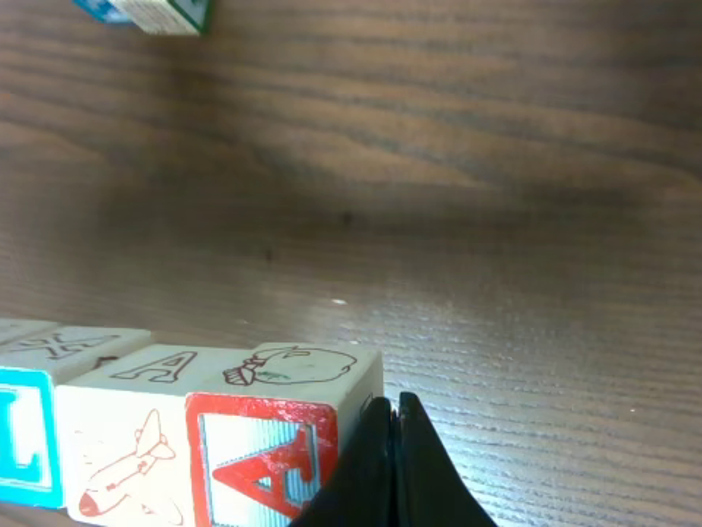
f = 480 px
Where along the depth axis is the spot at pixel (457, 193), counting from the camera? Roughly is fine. around 0.19 m
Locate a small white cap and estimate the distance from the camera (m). I don't see a small white cap.
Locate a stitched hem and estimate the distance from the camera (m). I don't see the stitched hem anywhere in the frame.
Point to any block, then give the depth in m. (263, 457), 0.08 m
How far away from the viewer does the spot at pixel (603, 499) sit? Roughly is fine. around 0.16 m
